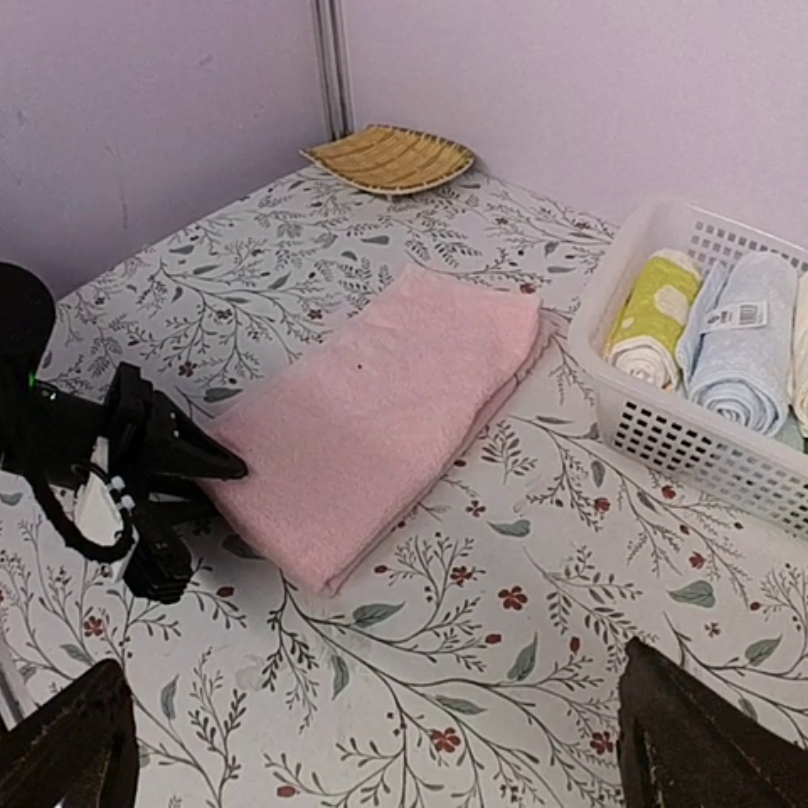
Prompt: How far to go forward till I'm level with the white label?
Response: 10.0 in

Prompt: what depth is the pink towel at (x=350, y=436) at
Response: 15.8 in

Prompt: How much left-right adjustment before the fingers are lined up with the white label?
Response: right by 9.8 in

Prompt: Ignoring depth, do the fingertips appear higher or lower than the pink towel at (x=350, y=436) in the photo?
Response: lower

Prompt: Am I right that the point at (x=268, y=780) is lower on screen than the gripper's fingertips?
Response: yes

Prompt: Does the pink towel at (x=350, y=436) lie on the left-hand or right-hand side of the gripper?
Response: left

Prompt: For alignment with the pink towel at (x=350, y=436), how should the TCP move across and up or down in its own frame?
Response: left by 0.5 in; down by 4.2 in

